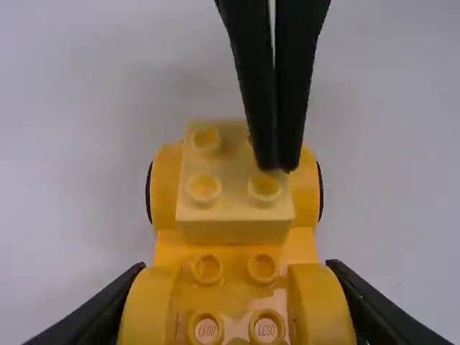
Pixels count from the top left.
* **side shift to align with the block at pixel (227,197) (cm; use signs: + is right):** -0.3
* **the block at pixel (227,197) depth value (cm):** 7.7
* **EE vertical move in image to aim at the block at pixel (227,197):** up
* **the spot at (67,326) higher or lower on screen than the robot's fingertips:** lower
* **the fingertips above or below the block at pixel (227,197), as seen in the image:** below
